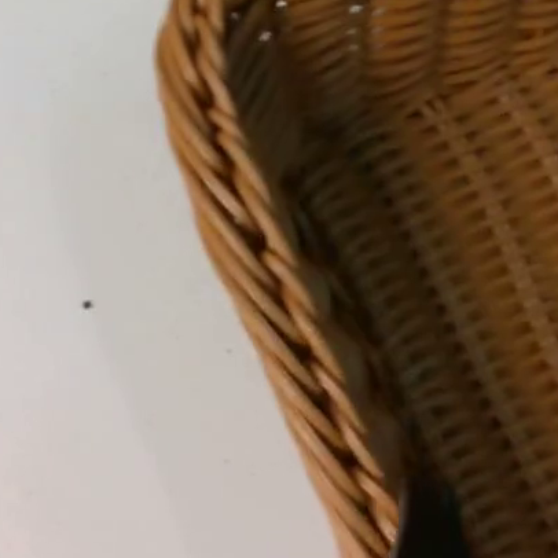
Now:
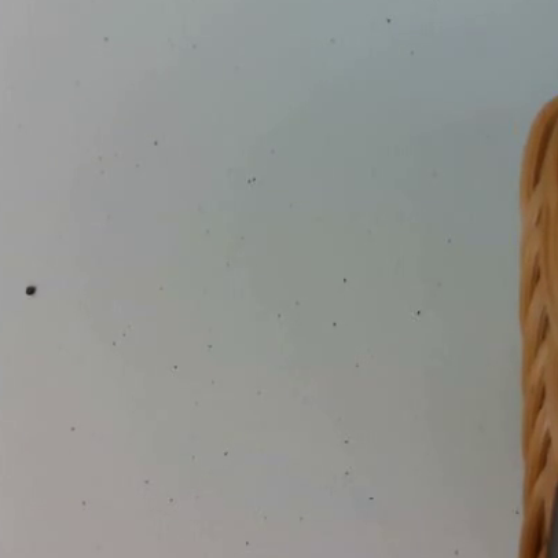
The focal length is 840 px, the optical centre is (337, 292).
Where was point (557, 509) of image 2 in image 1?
on the gripper
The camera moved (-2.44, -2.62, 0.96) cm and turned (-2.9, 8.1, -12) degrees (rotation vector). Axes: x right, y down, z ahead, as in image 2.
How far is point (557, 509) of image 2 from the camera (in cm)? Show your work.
In image 1: it moves with the camera, so can't triangulate
Depth ≈ 11.7 cm
